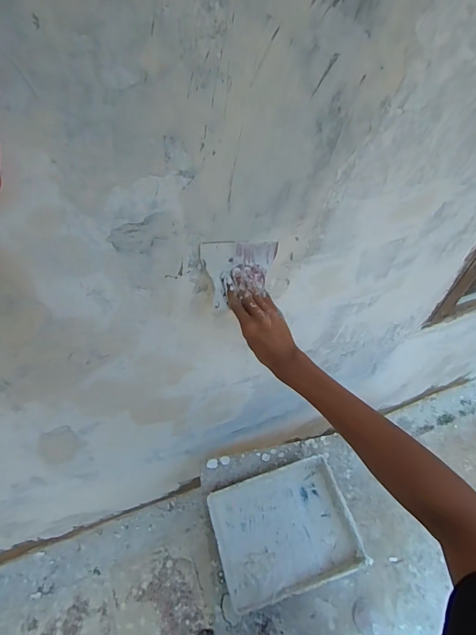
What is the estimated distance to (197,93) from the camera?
354 mm

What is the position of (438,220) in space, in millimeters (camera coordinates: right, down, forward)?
(370, -179, 653)

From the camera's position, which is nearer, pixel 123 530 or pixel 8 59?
pixel 8 59

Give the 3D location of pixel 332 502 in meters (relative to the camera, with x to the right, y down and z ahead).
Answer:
(0.273, 0.536, 1.026)

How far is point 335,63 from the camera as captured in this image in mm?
373

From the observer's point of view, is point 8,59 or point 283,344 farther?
point 283,344

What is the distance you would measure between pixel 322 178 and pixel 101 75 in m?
0.29

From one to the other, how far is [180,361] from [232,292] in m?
0.26

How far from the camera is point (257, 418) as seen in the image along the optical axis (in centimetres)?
110.0

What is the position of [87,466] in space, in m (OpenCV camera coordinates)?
(-0.400, 0.397, 0.942)

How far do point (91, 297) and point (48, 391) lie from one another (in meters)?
0.24

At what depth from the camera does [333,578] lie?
0.93m

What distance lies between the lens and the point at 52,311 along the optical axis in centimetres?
50.8

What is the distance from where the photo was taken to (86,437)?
821 millimetres

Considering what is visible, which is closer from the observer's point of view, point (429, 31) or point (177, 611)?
point (429, 31)

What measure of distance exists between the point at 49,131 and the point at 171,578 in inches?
63.04

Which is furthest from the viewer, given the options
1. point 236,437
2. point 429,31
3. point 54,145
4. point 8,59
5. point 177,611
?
point 177,611

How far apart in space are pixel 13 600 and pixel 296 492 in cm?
123.0

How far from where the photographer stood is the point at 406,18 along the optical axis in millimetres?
363

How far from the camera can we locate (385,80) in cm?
40.7

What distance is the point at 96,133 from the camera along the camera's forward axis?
352mm

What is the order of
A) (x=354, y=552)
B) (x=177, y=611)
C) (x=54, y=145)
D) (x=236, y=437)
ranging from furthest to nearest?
(x=177, y=611)
(x=236, y=437)
(x=354, y=552)
(x=54, y=145)

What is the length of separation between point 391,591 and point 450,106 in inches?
43.71
